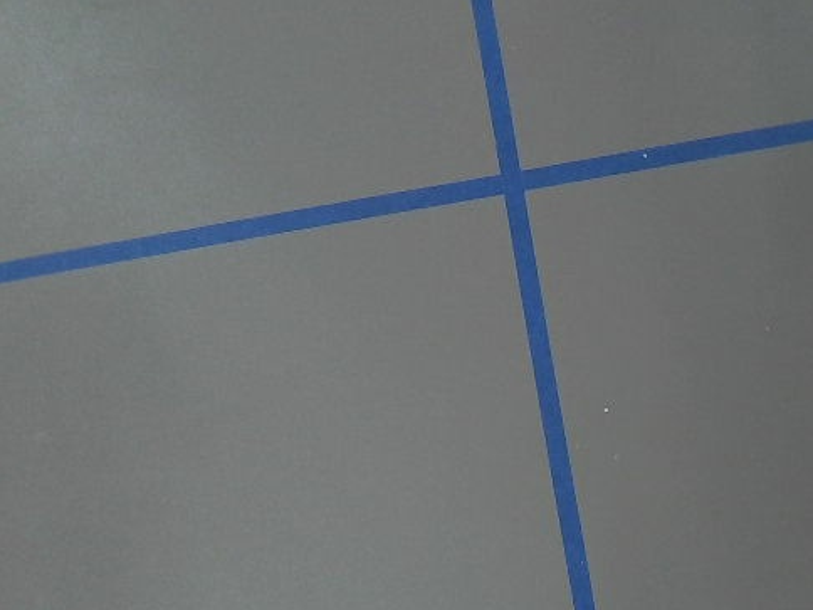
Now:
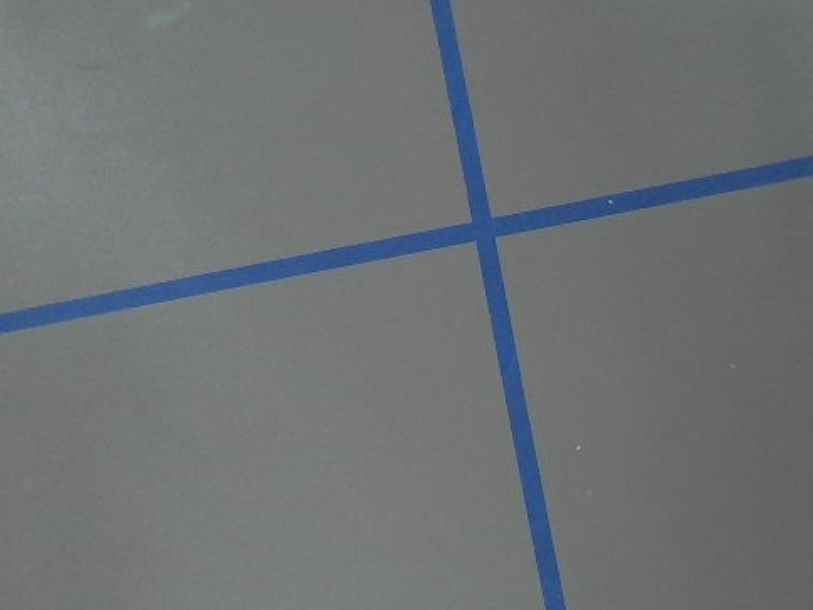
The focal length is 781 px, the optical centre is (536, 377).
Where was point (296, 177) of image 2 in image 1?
[319, 124]
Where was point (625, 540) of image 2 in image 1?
[651, 505]
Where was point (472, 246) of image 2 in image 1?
[500, 199]
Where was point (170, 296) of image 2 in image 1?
[188, 245]
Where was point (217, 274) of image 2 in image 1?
[237, 224]
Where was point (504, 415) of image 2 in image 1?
[530, 375]
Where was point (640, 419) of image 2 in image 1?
[670, 382]
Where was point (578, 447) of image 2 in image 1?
[605, 409]
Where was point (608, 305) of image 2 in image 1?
[640, 263]
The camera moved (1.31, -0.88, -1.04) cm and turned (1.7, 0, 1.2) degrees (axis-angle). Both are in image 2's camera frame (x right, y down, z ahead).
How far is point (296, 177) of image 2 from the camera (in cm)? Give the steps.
In image 1: (319, 124)
Lens distortion: small
Corrected for the turn = (319, 124) rotated by (-1.7, 0, -1.2) degrees = (316, 154)
Parallax in y = 154 − 177 = -23 px
Pixels from centre = 154 − 377 = -223 px
Depth = (focal length × move down − pixels from centre × move ahead) / parallax = (781 × (-0.88) − (-223) × (-1.04)) / (-23) = (-687.28 − 231.92) / (-23) = -919.2 / (-23) = 40.0 cm
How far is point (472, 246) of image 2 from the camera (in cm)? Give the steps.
In image 1: (500, 199)
Lens distortion: small
Corrected for the turn = (500, 199) rotated by (-1.7, 0, -1.2) degrees = (497, 224)
Parallax in x = 497 − 472 = 25 px
Pixels from centre = 497 − 536 = -39 px
Depth = (focal length × move right − pixels from centre × move ahead) / parallax = (781 × 1.31 − (-39) × (-1.04)) / 25 = (1023.11 − 40.56) / 25 = 982.55 / 25 = 39.3 cm
